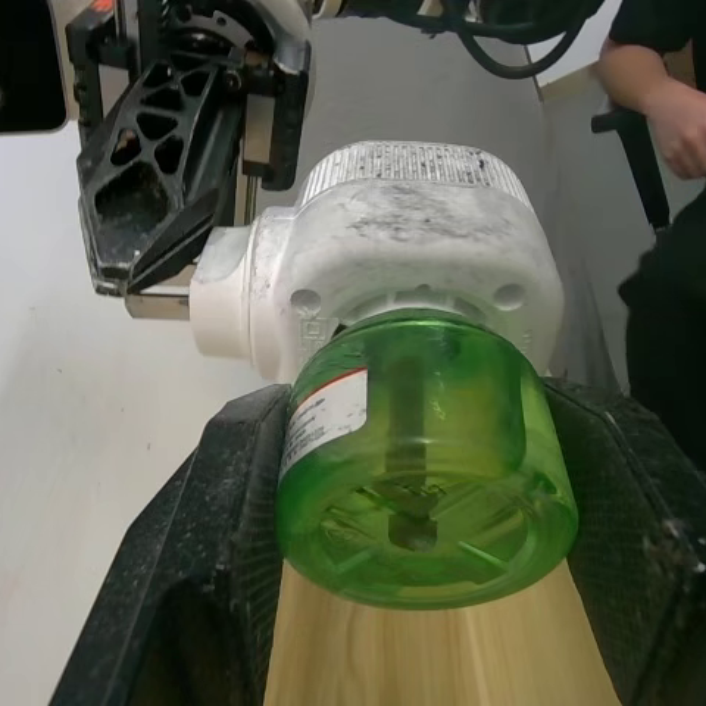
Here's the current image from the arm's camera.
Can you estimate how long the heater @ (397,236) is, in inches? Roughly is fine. 3in
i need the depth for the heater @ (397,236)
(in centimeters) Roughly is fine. 9cm
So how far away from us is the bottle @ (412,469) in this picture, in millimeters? 67mm
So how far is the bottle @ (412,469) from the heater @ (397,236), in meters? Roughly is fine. 0.04m
